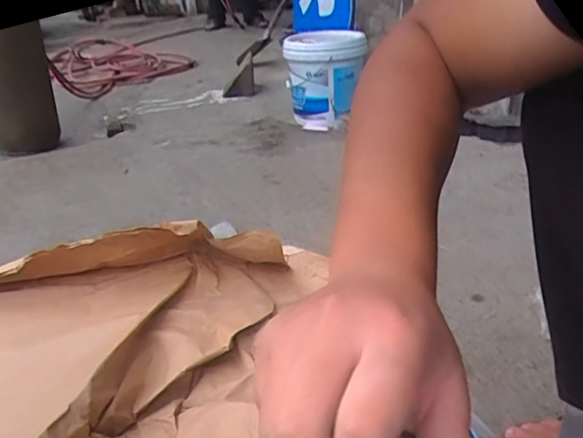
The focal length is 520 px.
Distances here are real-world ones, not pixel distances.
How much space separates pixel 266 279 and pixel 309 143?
70.6cm

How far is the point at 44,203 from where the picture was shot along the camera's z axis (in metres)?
1.220

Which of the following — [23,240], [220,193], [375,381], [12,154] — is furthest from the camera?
[12,154]

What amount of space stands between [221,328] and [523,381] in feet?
1.333

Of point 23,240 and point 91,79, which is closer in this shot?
point 23,240

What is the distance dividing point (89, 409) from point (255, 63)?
5.026 feet

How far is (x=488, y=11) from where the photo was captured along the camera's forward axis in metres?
0.335

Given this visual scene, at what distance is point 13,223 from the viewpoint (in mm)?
1100

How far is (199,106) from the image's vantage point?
6.154 ft

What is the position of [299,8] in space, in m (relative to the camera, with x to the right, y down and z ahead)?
(0.027, -0.703, 1.737)

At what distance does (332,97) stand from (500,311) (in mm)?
889

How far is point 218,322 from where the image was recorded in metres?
0.742

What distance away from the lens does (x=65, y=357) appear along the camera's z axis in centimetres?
67.0

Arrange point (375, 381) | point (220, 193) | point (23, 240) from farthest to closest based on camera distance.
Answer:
point (220, 193) → point (23, 240) → point (375, 381)

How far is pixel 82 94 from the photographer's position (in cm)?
232.5

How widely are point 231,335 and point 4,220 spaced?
0.678 meters

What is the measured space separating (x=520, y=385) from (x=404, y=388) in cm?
57.5

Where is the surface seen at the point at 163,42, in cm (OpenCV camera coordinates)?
(-48.4, -67.0, 197.6)

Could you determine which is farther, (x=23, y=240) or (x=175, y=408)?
(x=23, y=240)

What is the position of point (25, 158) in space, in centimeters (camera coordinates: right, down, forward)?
(-78.2, -17.9, 153.5)

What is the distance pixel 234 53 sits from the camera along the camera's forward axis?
225.1 cm

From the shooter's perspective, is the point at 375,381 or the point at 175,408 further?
the point at 175,408

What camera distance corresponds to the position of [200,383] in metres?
0.668
